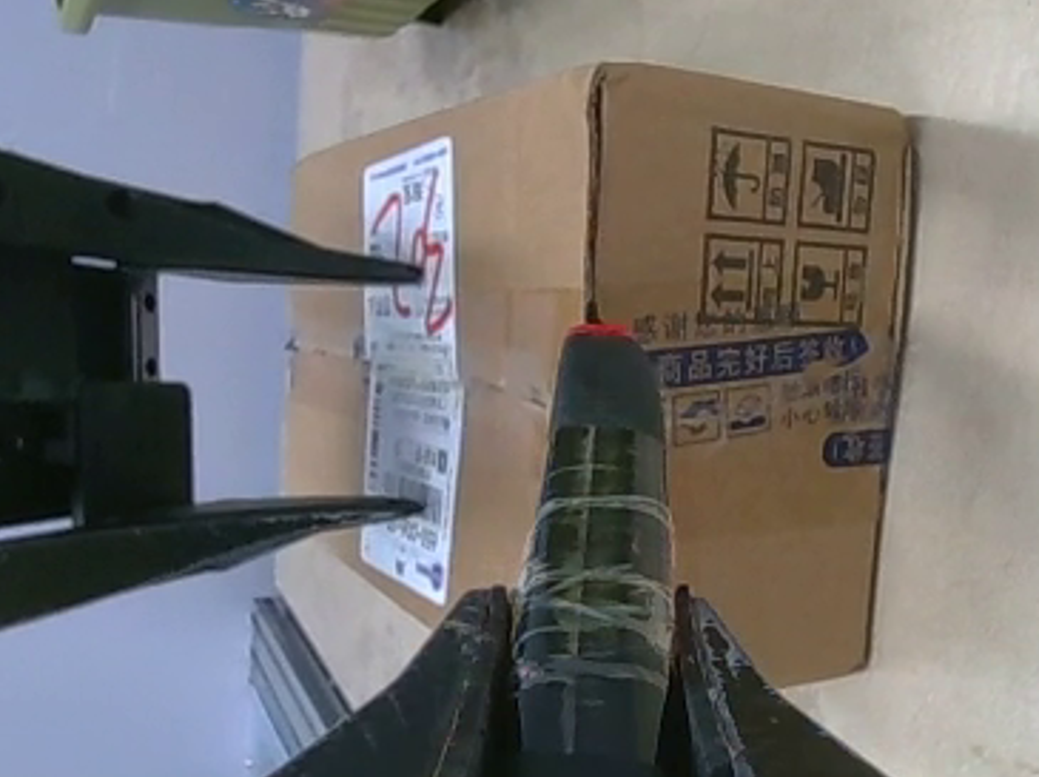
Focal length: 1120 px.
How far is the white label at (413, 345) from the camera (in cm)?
32.7
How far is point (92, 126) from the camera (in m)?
0.743
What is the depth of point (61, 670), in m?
0.860
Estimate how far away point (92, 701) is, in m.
0.879
